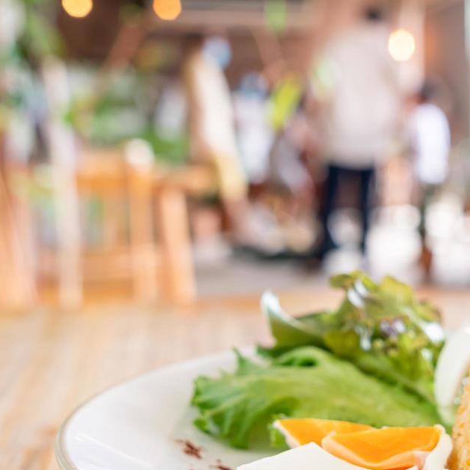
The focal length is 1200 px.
I need to know: is point column 283, row 468 nearer the camera than point column 213, row 394 is? Write 1 for yes and 0 for no. -> 1
Work out how far the green lettuce leaf at column 299, row 397 is from the camera's viewpoint. [millimetres] -> 404 mm
Estimate how far from the lens point column 245, row 392 is. [millimetres] -> 396 mm
What's the length of the vector from the green lettuce leaf at column 299, row 397 to point column 322, row 382 in millimetres? -> 13 mm
the camera and point column 322, row 382 less than 300 mm apart? Write 1 for yes and 0 for no. -> 0
